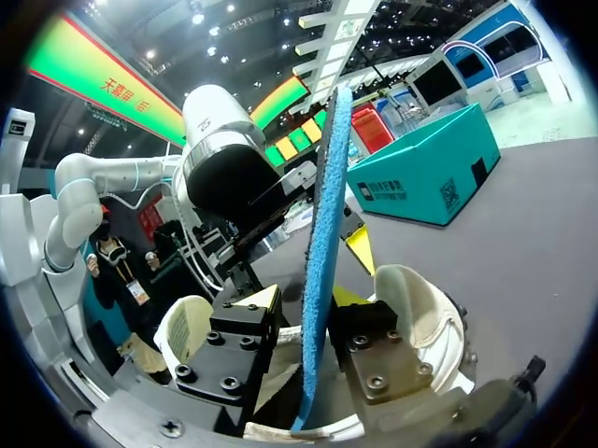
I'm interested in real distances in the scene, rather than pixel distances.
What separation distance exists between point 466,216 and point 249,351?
0.347m

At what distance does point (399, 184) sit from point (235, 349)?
0.364 m

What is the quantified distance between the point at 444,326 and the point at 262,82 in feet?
25.277

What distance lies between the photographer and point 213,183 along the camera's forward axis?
0.462 feet

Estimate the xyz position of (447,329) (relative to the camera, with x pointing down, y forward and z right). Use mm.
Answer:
(55, 64, 69)

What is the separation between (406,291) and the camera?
85mm

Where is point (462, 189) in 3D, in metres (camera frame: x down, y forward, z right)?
(-0.044, 0.264, 0.279)

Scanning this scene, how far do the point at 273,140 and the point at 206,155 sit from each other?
26.539 ft

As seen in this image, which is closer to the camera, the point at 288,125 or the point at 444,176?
the point at 444,176

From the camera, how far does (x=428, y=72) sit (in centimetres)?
425.1

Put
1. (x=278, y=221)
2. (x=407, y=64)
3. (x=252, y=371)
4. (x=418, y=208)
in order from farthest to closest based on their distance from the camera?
(x=407, y=64)
(x=418, y=208)
(x=278, y=221)
(x=252, y=371)

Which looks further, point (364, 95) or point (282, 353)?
point (364, 95)

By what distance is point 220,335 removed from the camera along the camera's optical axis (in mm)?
62

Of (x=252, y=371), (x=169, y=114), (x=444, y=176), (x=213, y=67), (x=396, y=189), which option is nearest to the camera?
(x=252, y=371)

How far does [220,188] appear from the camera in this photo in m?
0.148

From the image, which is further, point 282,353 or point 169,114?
point 169,114

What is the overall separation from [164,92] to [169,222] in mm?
4988

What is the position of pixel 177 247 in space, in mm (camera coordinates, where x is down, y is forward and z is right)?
(338, 1728, -1289)

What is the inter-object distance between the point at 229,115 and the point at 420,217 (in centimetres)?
35.5

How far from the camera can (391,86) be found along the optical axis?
661.0cm

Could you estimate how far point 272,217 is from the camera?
7.31 inches

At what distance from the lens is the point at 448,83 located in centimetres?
381.9

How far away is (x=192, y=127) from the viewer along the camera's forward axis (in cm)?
21.5
